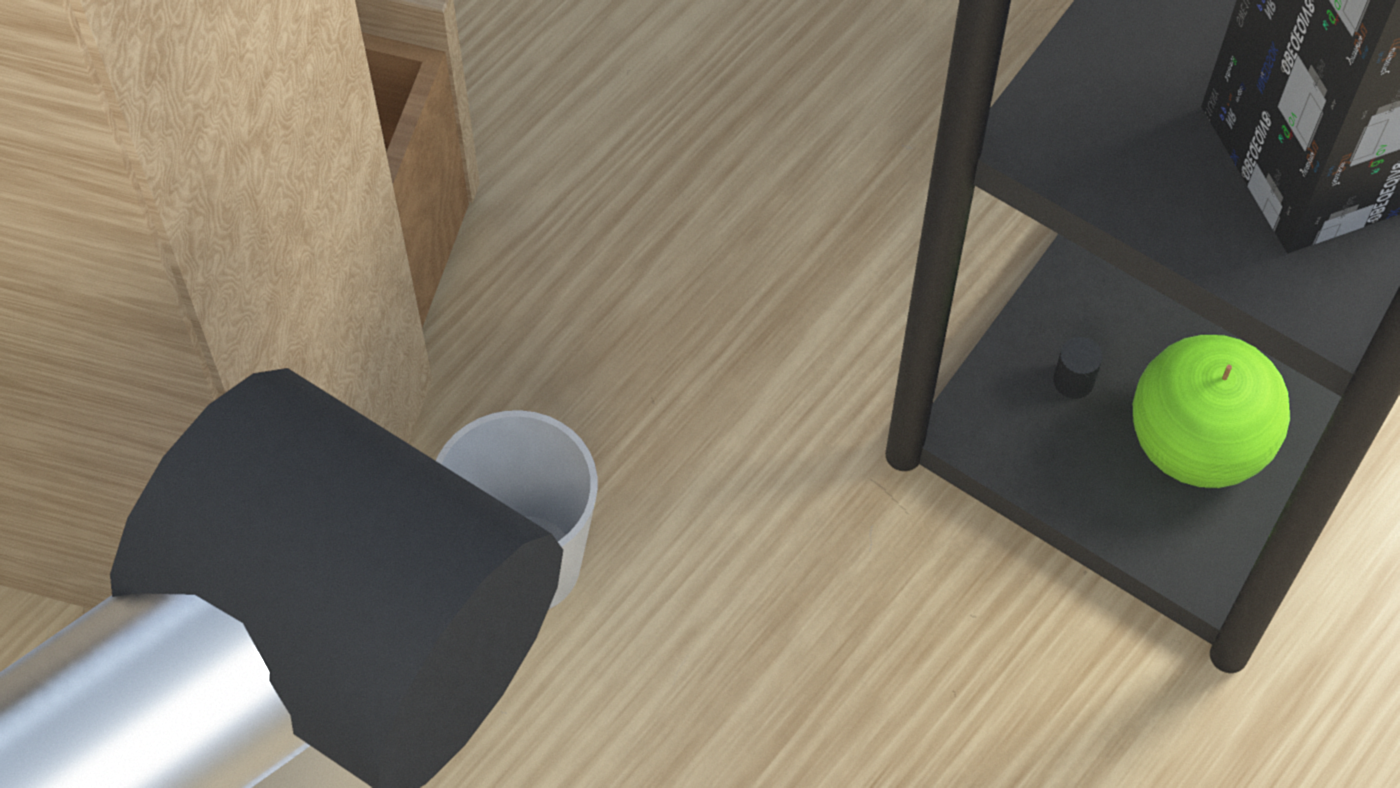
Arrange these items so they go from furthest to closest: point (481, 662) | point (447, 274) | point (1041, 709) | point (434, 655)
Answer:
point (447, 274), point (1041, 709), point (481, 662), point (434, 655)

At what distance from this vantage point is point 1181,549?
3.578ft

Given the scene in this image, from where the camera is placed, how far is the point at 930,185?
920 mm

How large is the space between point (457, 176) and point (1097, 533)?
13.65 inches

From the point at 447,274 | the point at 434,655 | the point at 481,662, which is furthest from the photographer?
the point at 447,274

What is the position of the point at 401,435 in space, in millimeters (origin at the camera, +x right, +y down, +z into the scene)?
(-139, 19, 1116)

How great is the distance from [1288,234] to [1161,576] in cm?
25.5

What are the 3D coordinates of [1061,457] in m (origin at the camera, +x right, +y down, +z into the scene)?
(0.168, 0.029, 1.112)

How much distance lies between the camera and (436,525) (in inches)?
25.73

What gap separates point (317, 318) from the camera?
3.072ft

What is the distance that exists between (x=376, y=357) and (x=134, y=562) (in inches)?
14.99

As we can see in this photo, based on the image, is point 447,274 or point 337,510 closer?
point 337,510

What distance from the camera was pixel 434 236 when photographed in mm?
1135

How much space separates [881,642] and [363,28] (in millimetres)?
362

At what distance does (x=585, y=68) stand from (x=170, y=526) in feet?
2.028

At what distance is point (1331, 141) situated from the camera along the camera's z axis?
81.5 centimetres

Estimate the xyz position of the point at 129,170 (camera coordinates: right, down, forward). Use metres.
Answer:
(-0.171, -0.067, 0.718)

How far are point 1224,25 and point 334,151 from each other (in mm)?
345

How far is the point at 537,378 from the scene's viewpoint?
115.0cm

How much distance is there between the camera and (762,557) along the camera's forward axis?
1107mm

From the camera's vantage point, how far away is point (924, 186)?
1.201 meters
